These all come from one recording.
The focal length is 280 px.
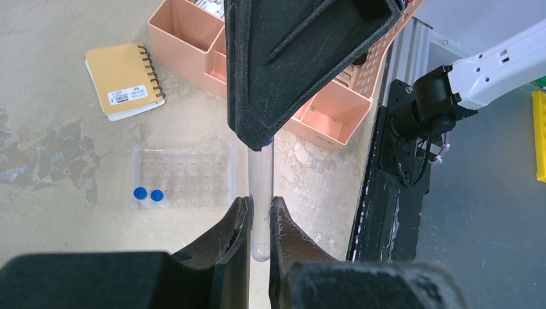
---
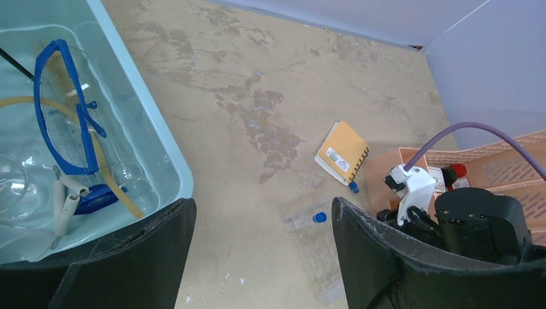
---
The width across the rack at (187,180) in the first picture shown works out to 8.4 cm.
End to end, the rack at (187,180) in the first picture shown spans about 14.2 cm.
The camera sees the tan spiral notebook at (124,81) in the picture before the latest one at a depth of 39.6 cm.
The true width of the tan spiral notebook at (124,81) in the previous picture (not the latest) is 8.4 cm.
